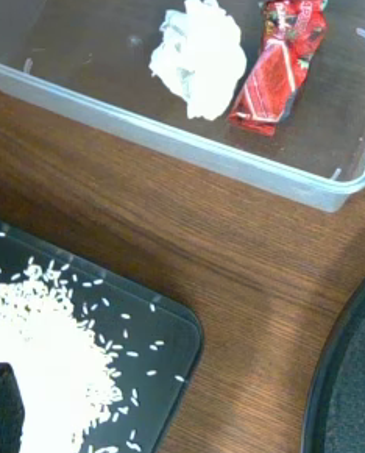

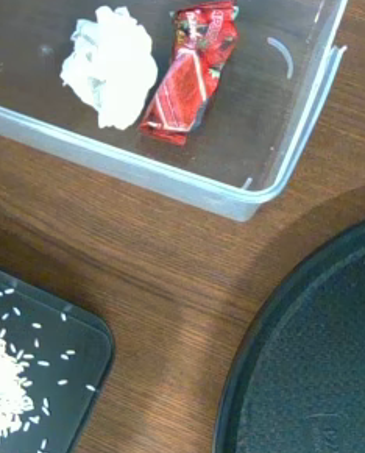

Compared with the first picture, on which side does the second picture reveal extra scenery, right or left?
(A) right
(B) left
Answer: (A) right
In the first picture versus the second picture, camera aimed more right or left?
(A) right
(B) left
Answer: (B) left
